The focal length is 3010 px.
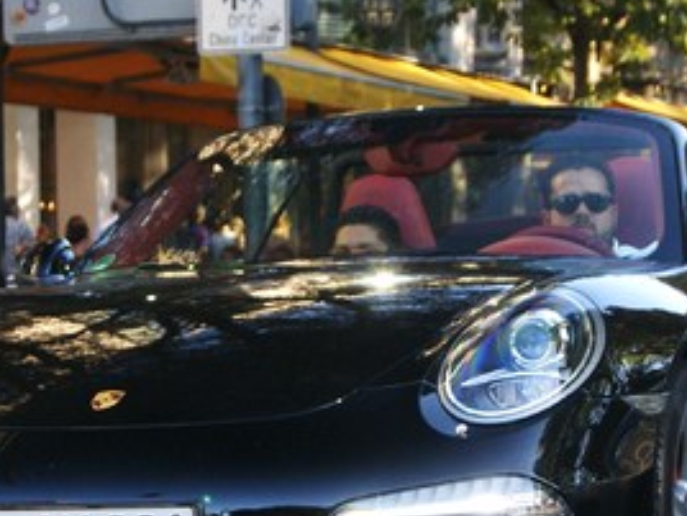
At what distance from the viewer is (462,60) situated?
150 feet

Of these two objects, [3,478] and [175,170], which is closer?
[3,478]

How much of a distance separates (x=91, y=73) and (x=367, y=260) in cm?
1370

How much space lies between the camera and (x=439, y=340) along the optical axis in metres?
5.65

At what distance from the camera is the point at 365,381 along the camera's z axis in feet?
18.2

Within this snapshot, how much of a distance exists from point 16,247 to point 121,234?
18.1 meters

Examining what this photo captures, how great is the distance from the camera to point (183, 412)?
5.52m

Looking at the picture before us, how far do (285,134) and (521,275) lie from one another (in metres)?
1.35

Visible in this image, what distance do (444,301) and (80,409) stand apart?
0.77 meters

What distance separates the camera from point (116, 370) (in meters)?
5.70

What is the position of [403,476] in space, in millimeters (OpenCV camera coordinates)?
(107, 387, 5332)

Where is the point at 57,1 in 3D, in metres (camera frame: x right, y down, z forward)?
(-1.51, -1.36, 15.95)

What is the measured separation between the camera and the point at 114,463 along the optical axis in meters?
5.39

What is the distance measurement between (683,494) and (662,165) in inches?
42.1

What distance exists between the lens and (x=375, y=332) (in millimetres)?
5742

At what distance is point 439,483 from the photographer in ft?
17.5

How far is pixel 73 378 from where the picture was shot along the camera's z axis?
5701 millimetres

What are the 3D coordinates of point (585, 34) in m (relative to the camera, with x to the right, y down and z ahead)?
(2.63, -2.42, 32.81)

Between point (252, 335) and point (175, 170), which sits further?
point (175, 170)

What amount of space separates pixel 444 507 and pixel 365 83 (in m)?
17.1

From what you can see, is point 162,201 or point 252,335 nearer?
point 252,335
